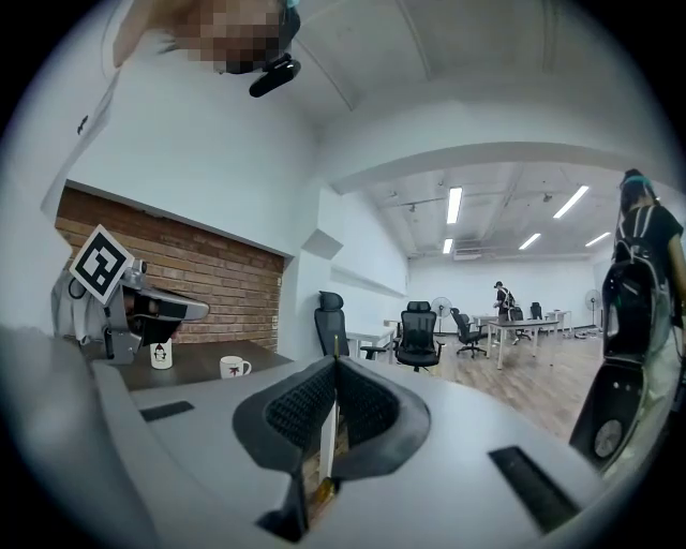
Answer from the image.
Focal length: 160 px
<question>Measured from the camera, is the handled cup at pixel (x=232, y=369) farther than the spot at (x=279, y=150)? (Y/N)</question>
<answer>N</answer>
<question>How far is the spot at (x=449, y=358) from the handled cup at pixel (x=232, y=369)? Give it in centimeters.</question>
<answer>Roughly 360.2 cm in a straight line.</answer>
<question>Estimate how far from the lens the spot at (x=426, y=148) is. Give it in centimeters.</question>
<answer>Maybe 92.1 cm.</answer>
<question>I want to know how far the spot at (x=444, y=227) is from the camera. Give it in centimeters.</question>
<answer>The camera is 360.1 cm from the spot at (x=444, y=227).</answer>
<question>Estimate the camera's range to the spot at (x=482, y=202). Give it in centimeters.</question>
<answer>Maybe 244.5 cm.</answer>
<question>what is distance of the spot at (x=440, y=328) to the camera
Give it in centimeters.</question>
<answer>Maybe 460.9 cm.</answer>
